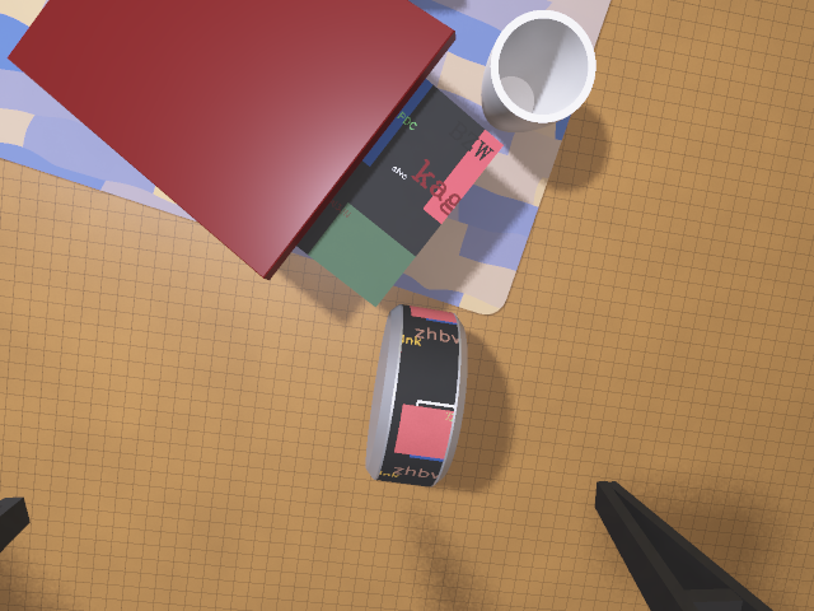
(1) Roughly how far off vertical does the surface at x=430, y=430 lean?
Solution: Approx. 85 deg.
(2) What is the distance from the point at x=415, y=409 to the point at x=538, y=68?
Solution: Approx. 18.2 cm.
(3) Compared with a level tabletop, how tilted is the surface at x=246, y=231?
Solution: Approx. 19 deg.
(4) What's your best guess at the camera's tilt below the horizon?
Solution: Approx. 82 deg.
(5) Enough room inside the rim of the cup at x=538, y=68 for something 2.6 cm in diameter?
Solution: Yes.
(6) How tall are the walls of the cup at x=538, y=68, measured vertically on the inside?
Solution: Approx. 5.1 cm.
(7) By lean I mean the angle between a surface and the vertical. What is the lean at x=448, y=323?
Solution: Approx. 22 deg.
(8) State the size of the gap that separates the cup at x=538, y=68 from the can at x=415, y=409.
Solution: Approx. 9.3 cm.
